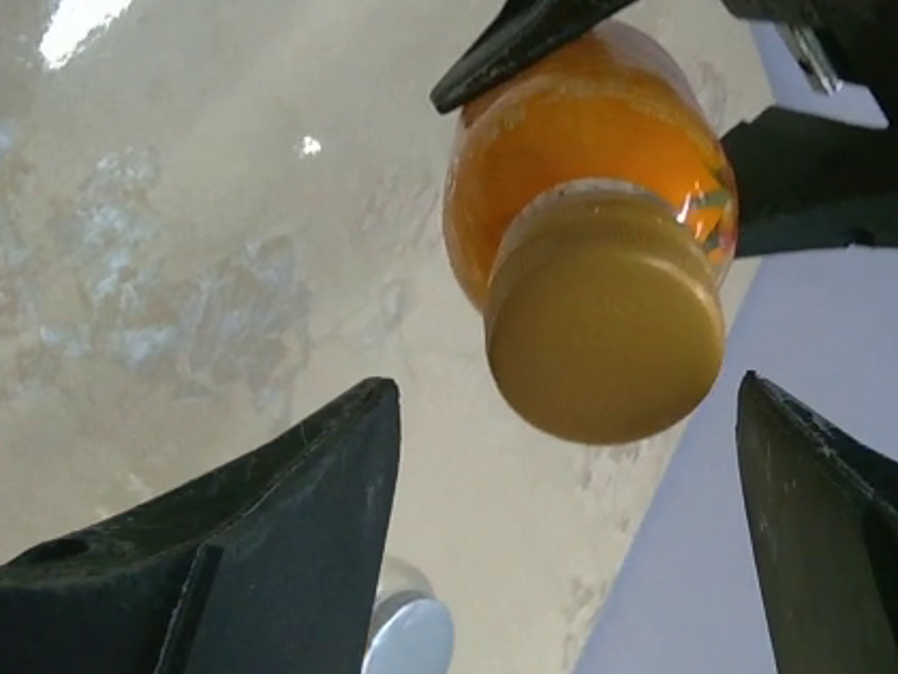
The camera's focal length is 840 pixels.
The fingertips would draw even with the orange bottle at column 591, row 191 after a forward move of twenty-one millimetres.
Seen from the wrist camera, the gold cap at column 606, row 334 is offset from the fingertips by seven millimetres right.
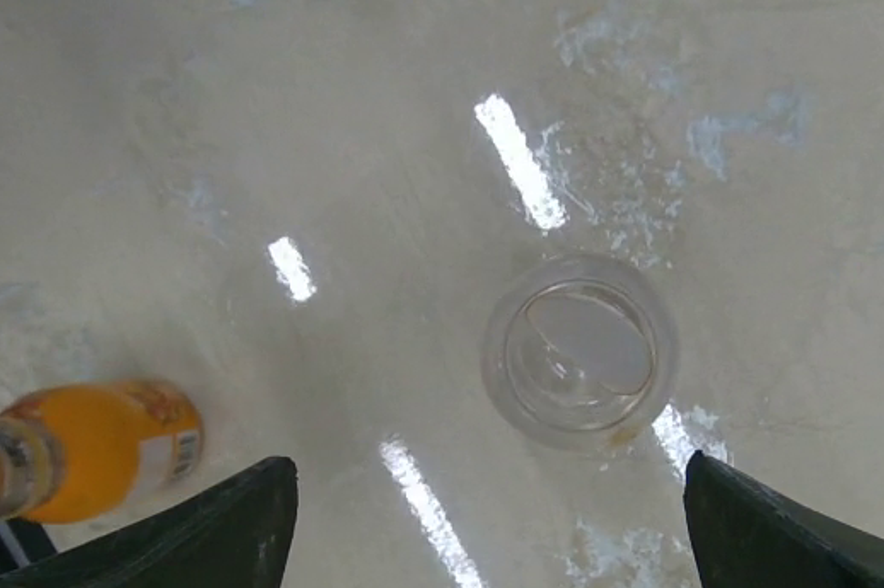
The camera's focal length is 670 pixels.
The fingertips would draw even with the bottle at column 77, row 450 after a forward move of seventy-five millimetres.
Seen from the wrist camera, the bottle at column 77, row 450 is offset from the fingertips by one hundred seventy-four millimetres left.
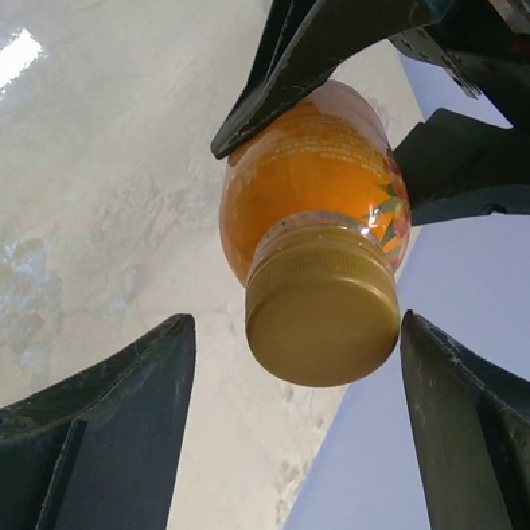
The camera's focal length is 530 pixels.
The fingertips would draw even with the orange bottle at column 315, row 207 after a forward move of twenty-four millimetres.
Seen from the wrist camera, the gold cap at column 322, row 300 is offset from the fingertips by six millimetres right.
